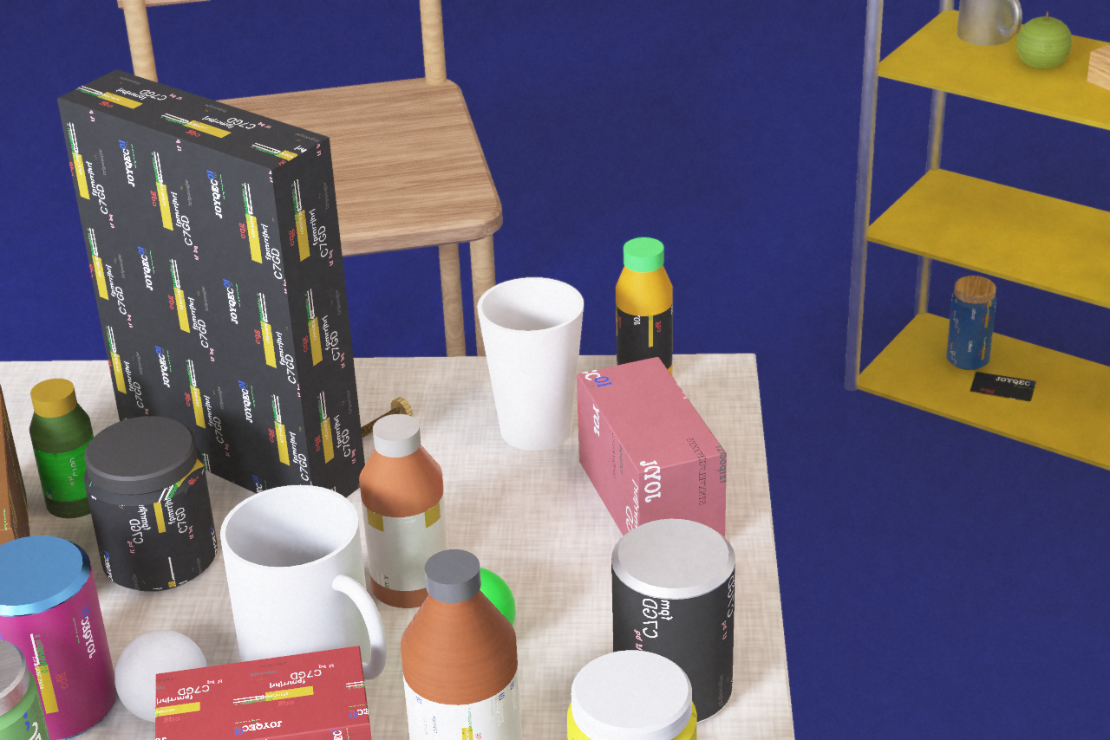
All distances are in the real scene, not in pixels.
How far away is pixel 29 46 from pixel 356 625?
2961mm

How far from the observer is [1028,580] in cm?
238.8

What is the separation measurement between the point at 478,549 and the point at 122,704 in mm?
264

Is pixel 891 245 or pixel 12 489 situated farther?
pixel 891 245

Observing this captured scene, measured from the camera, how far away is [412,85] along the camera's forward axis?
2.579 m

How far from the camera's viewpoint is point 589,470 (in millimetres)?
1386

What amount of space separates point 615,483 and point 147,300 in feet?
1.164

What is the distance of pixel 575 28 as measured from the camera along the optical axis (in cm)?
386.4

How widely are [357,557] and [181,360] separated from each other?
0.880 feet

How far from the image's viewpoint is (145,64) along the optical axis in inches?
97.81

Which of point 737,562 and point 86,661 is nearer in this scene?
point 86,661

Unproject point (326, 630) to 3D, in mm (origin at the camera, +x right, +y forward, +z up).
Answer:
(-140, 1172, -159)

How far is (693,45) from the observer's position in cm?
377.4

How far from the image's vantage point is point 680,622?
3.690ft

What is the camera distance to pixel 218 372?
4.409 feet

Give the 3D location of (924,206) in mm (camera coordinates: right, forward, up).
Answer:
(517, 2680, 229)

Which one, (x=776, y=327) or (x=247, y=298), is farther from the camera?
(x=776, y=327)
